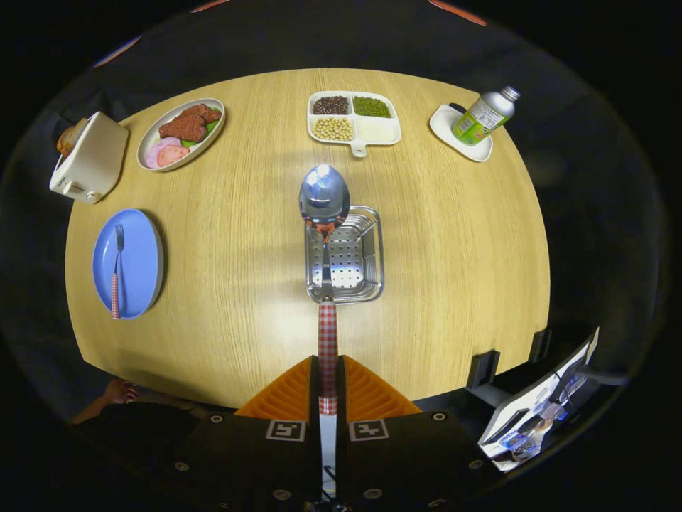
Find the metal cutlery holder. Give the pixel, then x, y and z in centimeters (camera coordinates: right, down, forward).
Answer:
[361, 252], at (2.9, -0.5, 31.9)

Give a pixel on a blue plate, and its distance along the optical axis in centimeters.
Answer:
(138,267), 28.4 centimeters

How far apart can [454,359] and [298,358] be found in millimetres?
255

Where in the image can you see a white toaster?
(89,158)

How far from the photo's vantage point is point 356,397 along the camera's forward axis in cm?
8.7

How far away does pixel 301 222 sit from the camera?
319 mm

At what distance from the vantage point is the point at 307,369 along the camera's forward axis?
118 mm

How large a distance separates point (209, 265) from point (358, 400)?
0.995ft

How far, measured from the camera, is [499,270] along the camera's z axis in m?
0.342

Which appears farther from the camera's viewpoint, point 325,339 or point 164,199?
point 164,199

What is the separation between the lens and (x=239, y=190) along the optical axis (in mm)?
316

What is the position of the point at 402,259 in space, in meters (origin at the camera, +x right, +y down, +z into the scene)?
(0.088, 0.005, 0.326)

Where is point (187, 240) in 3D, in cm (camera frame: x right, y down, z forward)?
(-23.8, -3.1, 30.5)

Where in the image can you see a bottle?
(484,116)

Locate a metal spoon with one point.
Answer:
(325, 199)

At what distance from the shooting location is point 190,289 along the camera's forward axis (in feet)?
0.977

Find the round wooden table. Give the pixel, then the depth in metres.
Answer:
[237, 235], 0.312 metres

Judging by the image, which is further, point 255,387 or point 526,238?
point 526,238

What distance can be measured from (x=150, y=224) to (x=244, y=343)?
10.22 inches

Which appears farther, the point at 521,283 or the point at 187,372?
the point at 521,283

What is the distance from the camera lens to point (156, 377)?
270 mm

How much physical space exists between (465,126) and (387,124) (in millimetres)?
148

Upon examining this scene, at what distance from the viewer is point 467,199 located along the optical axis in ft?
1.122
